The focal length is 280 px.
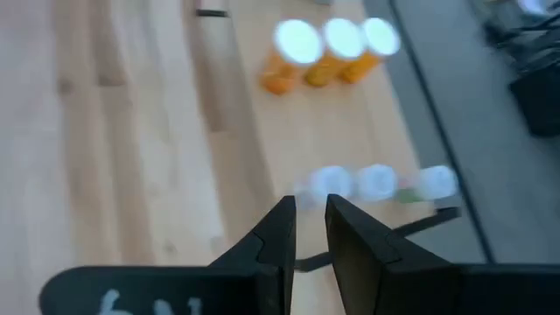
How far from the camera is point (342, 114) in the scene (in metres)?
0.34

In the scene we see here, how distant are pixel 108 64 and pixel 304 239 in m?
0.36

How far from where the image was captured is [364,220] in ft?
0.27

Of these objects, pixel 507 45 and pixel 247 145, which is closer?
pixel 247 145

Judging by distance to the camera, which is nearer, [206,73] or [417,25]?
[206,73]

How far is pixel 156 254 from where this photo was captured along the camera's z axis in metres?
0.36

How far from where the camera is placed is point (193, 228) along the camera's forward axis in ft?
1.25

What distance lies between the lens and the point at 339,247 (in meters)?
0.09

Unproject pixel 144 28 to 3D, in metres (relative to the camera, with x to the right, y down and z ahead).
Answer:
(-0.213, -0.202, 0.433)

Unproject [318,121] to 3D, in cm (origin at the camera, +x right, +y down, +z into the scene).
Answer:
(3.8, -4.4, 32.0)

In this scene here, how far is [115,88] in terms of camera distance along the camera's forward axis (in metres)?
0.39

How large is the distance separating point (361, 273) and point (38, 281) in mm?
391

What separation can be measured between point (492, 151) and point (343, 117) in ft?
6.42

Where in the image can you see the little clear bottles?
(376, 183)

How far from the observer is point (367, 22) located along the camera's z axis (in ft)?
0.98

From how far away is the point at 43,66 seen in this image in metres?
0.37

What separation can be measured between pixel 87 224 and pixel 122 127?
0.13 m

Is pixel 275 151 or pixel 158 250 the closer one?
pixel 275 151
